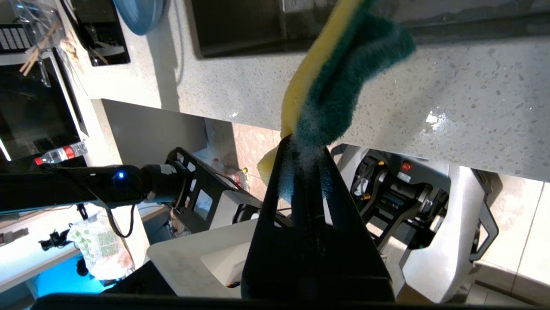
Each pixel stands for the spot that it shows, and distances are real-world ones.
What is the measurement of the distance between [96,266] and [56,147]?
67.8 cm

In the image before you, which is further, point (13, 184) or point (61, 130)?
point (61, 130)

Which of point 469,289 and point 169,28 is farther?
point 469,289

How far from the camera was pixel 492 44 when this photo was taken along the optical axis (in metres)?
0.198

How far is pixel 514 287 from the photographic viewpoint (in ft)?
3.237

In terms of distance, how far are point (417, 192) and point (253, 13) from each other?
30.84 inches

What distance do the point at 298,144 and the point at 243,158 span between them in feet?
6.078

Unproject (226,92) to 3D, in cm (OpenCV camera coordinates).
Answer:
(-7.9, -9.7, 43.2)

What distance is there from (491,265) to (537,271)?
0.405ft

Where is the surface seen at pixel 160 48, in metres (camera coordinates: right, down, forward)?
(-0.222, -0.203, 0.526)

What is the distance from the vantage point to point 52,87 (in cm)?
110.3

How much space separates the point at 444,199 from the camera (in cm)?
92.4

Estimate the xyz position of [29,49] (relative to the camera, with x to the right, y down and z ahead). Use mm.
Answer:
(-908, -383, 1005)

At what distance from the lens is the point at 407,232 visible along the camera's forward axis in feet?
3.420

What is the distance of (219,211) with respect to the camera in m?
0.570

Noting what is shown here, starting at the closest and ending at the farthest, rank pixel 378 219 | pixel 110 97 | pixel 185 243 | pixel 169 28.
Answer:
pixel 185 243
pixel 169 28
pixel 110 97
pixel 378 219

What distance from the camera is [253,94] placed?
1.283ft

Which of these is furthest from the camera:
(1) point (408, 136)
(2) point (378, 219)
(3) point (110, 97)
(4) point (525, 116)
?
(2) point (378, 219)

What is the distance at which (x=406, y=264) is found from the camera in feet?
3.493

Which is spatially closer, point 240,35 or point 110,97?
point 240,35

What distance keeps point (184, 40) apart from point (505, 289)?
4.369ft

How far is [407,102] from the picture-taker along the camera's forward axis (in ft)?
0.829

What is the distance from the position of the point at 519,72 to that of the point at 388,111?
10.0 cm
